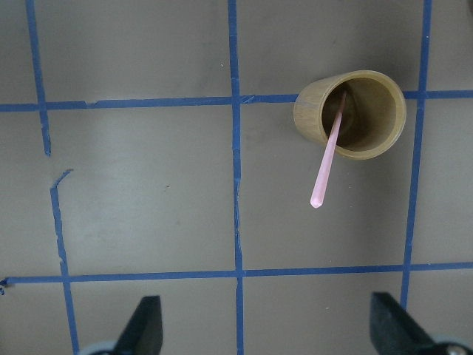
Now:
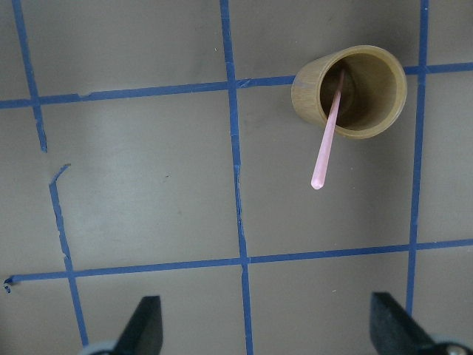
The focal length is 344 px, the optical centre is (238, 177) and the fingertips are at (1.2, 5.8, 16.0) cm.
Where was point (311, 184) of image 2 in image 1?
[311, 202]
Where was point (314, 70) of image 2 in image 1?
[317, 91]
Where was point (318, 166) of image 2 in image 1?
[318, 184]
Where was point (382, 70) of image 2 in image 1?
[383, 94]
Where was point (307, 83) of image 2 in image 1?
[310, 103]
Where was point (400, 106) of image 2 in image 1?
[399, 129]
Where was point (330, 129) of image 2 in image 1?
[331, 149]
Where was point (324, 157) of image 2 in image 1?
[324, 177]
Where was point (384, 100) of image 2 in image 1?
[384, 123]
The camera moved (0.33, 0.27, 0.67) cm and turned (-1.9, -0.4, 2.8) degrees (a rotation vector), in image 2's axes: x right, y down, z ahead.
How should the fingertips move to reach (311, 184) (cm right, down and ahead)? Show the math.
Match in image 1: (311, 202)
Lens distortion: small
With the camera's turn undone = (311, 202) rotated by (1.9, 0.4, -2.8) degrees = (314, 187)
Shift in x = 314 - 311 = 3 px, too small to triangulate
Depth by eye ≈ 24.9 cm
Right of the camera = (x - centre x) * depth / focal length = (311 - 238) * 24.9 / 344 = 5.3 cm
Down from the camera = (y - centre y) * depth / focal length = (184 - 177) * 24.9 / 344 = 0.5 cm
Offset = (right, down, depth) - fingertips = (5.3, 0.5, 24.9) - (1.2, 5.8, 16.0) = (4.1, -5.3, 8.9) cm
Between the fingers? no
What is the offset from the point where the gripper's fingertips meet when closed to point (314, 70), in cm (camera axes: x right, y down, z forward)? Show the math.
Match in image 1: (317, 91)
Lens distortion: small
With the camera's turn undone = (317, 91) rotated by (1.9, 0.4, -2.8) degrees = (316, 75)
Shift in y = 75 - 70 = 5 px, too small to triangulate
Depth by eye ≈ 34.0 cm
Right of the camera = (x - centre x) * depth / focal length = (314 - 238) * 34.0 / 344 = 7.5 cm
Down from the camera = (y - centre y) * depth / focal length = (70 - 177) * 34.0 / 344 = -10.6 cm
Offset = (right, down, depth) - fingertips = (7.5, -10.6, 34.0) - (1.2, 5.8, 16.0) = (6.3, -16.4, 18.0) cm
Between the fingers? no
